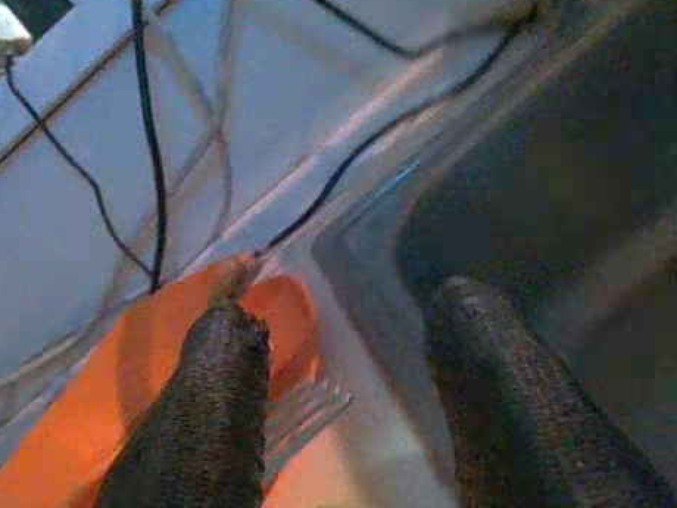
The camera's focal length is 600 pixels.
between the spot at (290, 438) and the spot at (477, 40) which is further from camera spot at (477, 40)
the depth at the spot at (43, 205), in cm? 45.7
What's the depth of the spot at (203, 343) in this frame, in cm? 8.4
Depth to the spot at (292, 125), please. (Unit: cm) 48.8
